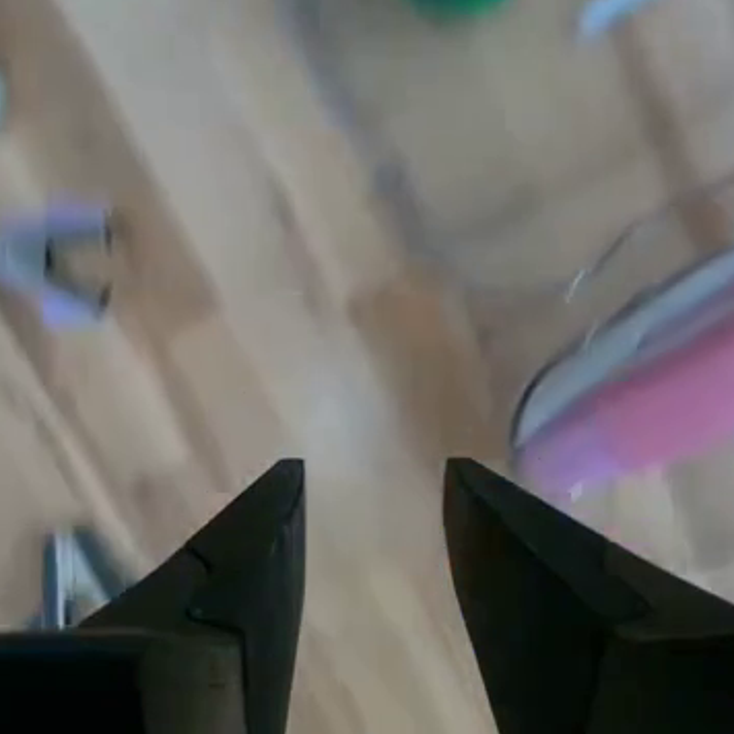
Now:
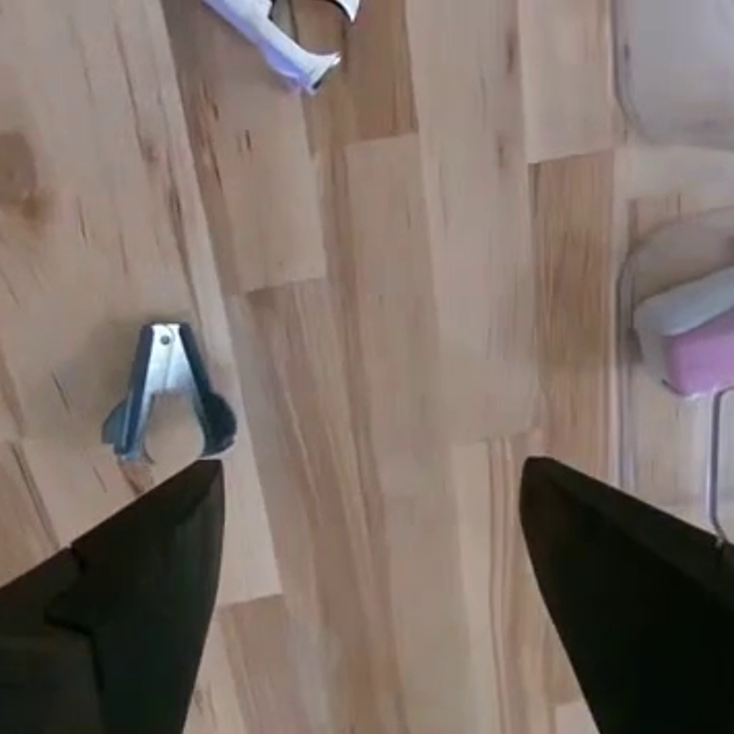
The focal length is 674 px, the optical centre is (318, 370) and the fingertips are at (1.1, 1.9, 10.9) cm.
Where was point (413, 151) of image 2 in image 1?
[226, 328]
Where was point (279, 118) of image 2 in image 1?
[102, 338]
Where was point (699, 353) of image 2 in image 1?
[546, 457]
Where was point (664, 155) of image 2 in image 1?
[482, 265]
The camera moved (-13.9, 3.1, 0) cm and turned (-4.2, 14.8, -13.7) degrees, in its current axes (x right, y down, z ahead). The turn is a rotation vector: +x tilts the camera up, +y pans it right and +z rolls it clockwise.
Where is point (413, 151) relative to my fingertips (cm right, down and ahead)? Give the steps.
Same point in image 1: (226, 328)
Lens distortion: small
Without the rotation = (226, 328) rotated by (4.2, -14.8, 13.7) degrees = (58, 229)
Disparity in x = 58 - 413 = -355 px
Pixels from centre = 58 - 318 = -260 px
Depth = (focal length · move right - pixels from centre · move ahead) / disparity = (674 · (-13.9) - (-260) · 0) / (-355) = (-9368.6 - 0) / (-355) = -9368.6 / (-355) = 26.4 cm
Right of the camera = (x - centre x) · depth / focal length = (413 - 318) · 26.4 / 674 = 3.7 cm
Down from the camera = (y - centre y) · depth / focal length = (151 - 370) · 26.4 / 674 = -8.6 cm
Offset = (right, down, depth) - fingertips = (3.7, -8.6, 26.4) - (1.1, 1.9, 10.9) = (2.6, -10.5, 15.5) cm
Is that point where the fingertips would close? no
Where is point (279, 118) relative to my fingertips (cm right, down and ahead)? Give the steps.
Same point in image 1: (102, 338)
Lens distortion: small
Without the rotation = (102, 338) rotated by (4.2, -14.8, 13.7) degrees = (-91, 201)
Disparity in x = -91 - 279 = -370 px
Pixels from centre = -91 - 318 = -409 px
Depth = (focal length · move right - pixels from centre · move ahead) / disparity = (674 · (-13.9) - (-409) · 0) / (-370) = (-9368.6 - 0) / (-370) = -9368.6 / (-370) = 25.3 cm
Right of the camera = (x - centre x) · depth / focal length = (279 - 318) · 25.3 / 674 = -1.5 cm
Down from the camera = (y - centre y) · depth / focal length = (118 - 370) · 25.3 / 674 = -9.5 cm
Offset = (right, down, depth) - fingertips = (-1.5, -9.5, 25.3) - (1.1, 1.9, 10.9) = (-2.6, -11.4, 14.4) cm
Is that point where the fingertips would close? no
